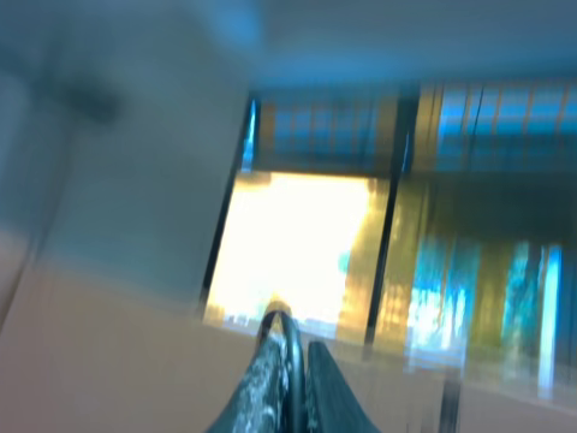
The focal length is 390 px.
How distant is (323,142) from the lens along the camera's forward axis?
8.256 feet

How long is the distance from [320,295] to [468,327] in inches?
31.88

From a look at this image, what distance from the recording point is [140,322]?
28.52 inches

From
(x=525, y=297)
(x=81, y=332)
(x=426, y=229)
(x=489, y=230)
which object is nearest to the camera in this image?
(x=81, y=332)

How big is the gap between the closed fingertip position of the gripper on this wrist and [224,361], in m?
0.561

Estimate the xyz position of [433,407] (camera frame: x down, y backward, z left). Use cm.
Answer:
(22.3, -44.9, -17.0)

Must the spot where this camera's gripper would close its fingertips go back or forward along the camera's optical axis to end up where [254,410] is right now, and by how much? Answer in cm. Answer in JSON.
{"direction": "back", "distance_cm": 3.3}

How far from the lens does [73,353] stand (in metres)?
0.785

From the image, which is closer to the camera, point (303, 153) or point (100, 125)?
point (303, 153)

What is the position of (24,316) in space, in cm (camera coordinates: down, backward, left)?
(22.9, -90.7, 60.1)

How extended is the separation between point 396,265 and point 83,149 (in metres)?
2.219

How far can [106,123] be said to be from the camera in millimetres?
2788

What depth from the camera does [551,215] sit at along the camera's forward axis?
5.565 feet

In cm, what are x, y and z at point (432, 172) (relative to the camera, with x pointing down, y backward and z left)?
(-23.9, -209.5, -78.5)

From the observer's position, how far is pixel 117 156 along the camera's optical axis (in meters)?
2.742

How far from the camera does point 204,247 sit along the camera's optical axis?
2.678m

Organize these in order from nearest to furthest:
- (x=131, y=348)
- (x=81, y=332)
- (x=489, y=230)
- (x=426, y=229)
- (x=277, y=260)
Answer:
(x=131, y=348) → (x=81, y=332) → (x=489, y=230) → (x=426, y=229) → (x=277, y=260)

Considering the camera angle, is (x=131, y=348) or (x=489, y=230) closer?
(x=131, y=348)

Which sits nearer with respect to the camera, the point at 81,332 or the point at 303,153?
the point at 81,332

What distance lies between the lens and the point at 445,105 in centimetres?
213.3

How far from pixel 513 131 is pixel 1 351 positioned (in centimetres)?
209.6

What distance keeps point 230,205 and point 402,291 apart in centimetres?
135.4

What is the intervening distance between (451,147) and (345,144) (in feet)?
2.077

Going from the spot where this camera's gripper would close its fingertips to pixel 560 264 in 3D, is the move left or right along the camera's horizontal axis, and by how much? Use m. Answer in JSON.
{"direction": "right", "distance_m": 1.177}

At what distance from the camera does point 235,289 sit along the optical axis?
8.433 ft

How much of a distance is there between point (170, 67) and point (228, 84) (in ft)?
1.295

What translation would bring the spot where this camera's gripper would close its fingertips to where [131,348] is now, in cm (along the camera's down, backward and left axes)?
(20.3, -61.9, 28.6)
